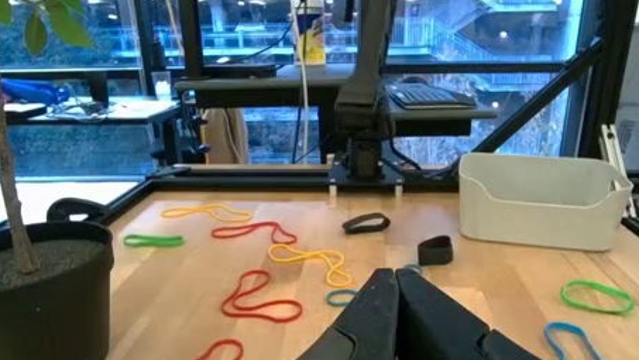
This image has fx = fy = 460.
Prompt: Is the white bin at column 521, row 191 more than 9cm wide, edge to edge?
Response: yes

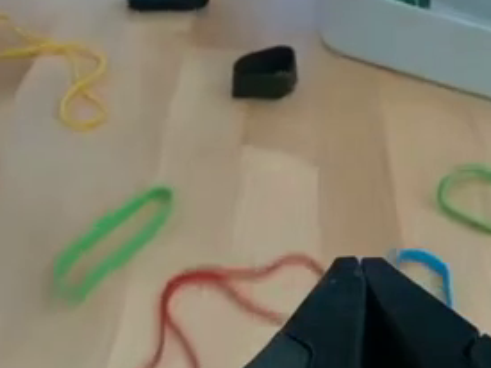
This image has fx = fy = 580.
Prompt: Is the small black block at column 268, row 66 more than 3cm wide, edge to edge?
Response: yes

